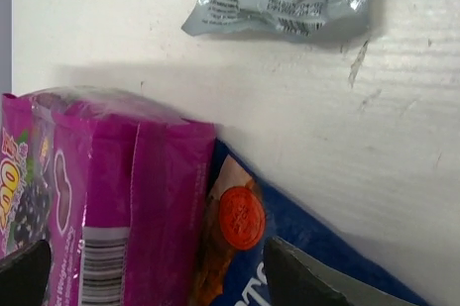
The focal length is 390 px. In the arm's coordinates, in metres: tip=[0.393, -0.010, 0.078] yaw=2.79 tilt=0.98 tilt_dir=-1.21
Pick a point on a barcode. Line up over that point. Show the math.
Barcode: pixel (103, 243)
Where the gripper would land: (237, 217)
Error right in the image ≈ -0.025 m
Error up in the image ≈ -0.004 m
Image right, in the arm's axes = (cos(yaw), sin(yaw)) = (cos(2.79), sin(2.79)) = (-0.939, 0.344)
Image up, in the arm's axes = (-sin(yaw), cos(yaw)) = (-0.344, -0.939)
Move = error right * image right + error up * image up = -0.025 * (-0.939, 0.344) + (-0.004) * (-0.344, -0.939) = (0.025, -0.005) m
Target = tip + move = (0.393, -0.010) + (0.025, -0.005) = (0.418, -0.015) m
Length of the move = sqrt(0.025^2 + (-0.005)^2) = 0.025 m
Lined up already (within 0.02 m)? 0.025 >= 0.02, so no
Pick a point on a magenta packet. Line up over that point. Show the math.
Magenta packet: pixel (103, 175)
Where the gripper would land: (237, 217)
Error right in the image ≈ -0.025 m
Error up in the image ≈ 0.024 m
Image right, in the arm's axes = (cos(yaw), sin(yaw)) = (cos(2.79), sin(2.79)) = (-0.939, 0.344)
Image up, in the arm's axes = (-sin(yaw), cos(yaw)) = (-0.344, -0.939)
Move = error right * image right + error up * image up = -0.025 * (-0.939, 0.344) + 0.024 * (-0.344, -0.939) = (0.015, -0.031) m
Target = tip + move = (0.393, -0.010) + (0.015, -0.031) = (0.408, -0.041) m
Length of the move = sqrt(0.015^2 + (-0.031)^2) = 0.034 m
Lined up already (within 0.02 m)? 0.034 >= 0.02, so no
